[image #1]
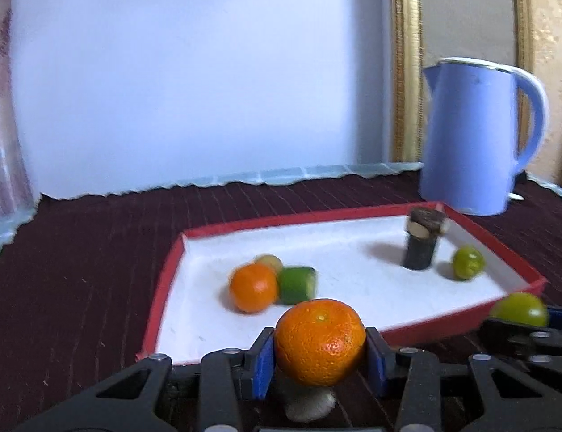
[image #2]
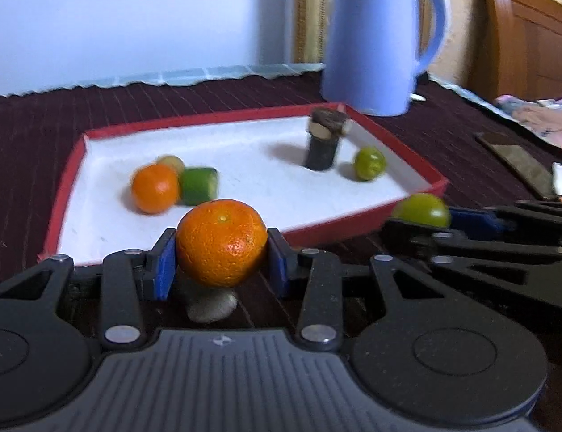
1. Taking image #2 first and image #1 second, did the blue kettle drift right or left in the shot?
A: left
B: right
B
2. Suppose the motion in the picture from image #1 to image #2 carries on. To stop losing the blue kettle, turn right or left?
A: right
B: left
B
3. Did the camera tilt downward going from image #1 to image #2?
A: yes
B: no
A
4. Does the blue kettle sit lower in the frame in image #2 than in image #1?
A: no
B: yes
A
